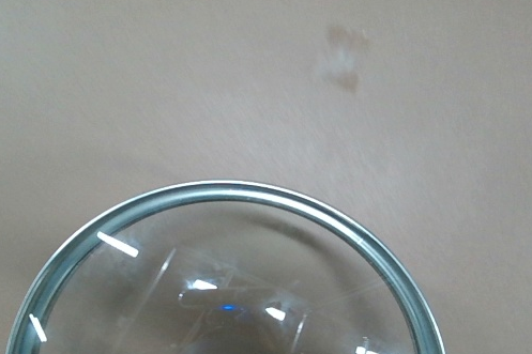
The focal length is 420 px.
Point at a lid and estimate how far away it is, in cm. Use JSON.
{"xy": [249, 280], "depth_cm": 21.1}
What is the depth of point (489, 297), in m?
0.214
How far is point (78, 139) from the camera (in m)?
0.218
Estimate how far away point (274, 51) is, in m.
0.212
